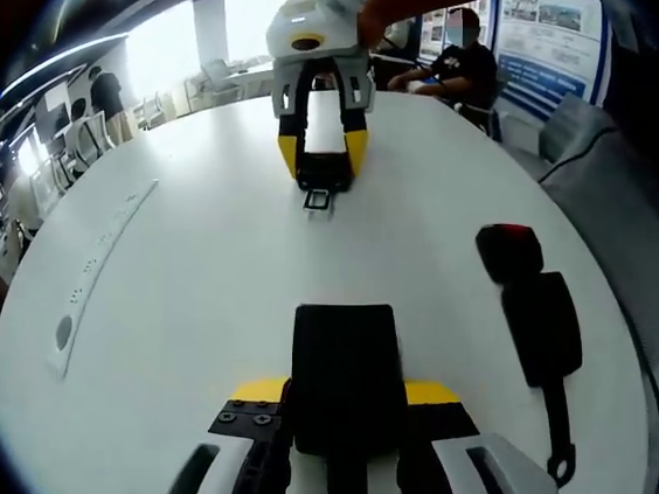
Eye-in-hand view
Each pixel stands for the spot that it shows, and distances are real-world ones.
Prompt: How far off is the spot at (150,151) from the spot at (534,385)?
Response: 72.5 cm

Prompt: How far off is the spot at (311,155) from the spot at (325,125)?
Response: 18.6 cm

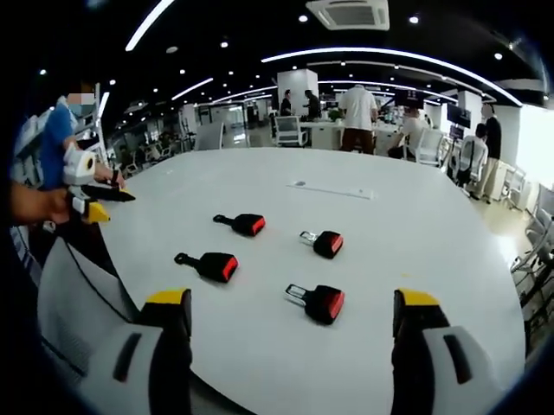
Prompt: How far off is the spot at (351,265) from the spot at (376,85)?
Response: 653.9 cm

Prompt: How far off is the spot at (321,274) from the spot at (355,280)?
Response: 6.0 cm

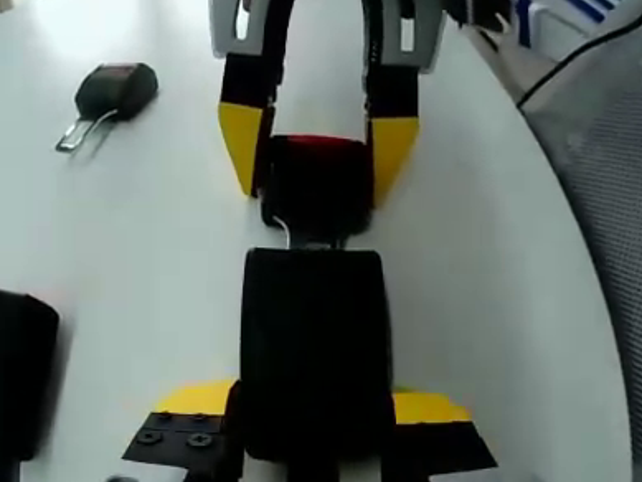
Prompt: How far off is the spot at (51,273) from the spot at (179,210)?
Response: 7.6 cm

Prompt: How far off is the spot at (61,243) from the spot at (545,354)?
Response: 24.6 cm

